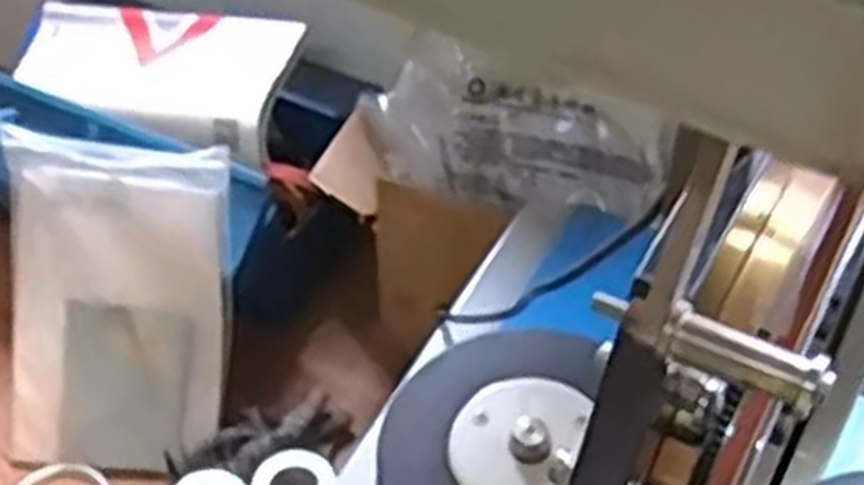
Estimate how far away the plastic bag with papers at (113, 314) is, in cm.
98.5
